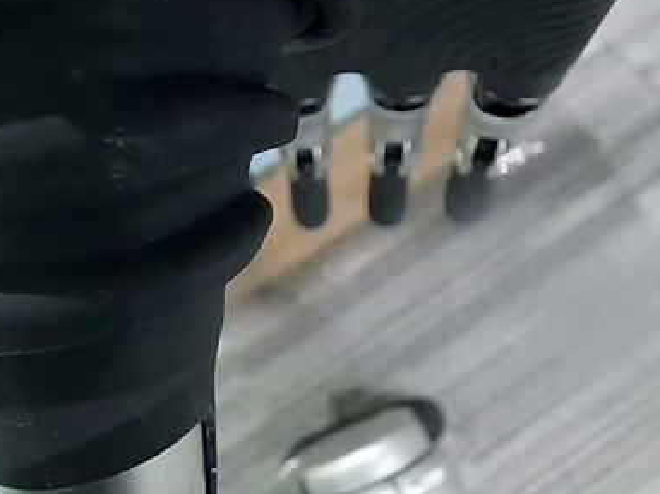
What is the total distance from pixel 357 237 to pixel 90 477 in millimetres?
585

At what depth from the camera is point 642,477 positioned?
21.12 inches

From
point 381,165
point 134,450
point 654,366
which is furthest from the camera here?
point 654,366

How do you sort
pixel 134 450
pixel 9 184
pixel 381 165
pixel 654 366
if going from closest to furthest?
pixel 9 184
pixel 134 450
pixel 381 165
pixel 654 366

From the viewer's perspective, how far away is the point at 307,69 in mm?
100

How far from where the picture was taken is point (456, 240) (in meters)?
0.634

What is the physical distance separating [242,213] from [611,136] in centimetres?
68.6

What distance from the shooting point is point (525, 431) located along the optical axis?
56.2cm

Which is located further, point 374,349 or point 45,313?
point 374,349

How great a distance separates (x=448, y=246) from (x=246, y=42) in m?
0.593

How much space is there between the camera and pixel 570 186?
0.635 m

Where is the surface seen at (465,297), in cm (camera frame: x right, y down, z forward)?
(16.1, 6.0, 61.3)

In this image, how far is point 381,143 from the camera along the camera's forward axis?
154 millimetres

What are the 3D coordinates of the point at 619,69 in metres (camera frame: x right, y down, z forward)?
(0.363, -0.221, 0.664)

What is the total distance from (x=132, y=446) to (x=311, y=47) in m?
0.064

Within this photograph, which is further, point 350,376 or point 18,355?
point 350,376

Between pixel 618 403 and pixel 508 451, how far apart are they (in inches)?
5.09

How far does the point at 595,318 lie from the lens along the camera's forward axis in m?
0.588

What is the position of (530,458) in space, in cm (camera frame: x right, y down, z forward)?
(21.7, 22.9, 55.3)

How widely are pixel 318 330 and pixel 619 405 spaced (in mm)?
341

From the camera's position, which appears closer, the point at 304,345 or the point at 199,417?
the point at 199,417

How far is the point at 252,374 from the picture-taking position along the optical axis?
61.8 cm

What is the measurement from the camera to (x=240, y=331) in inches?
25.03
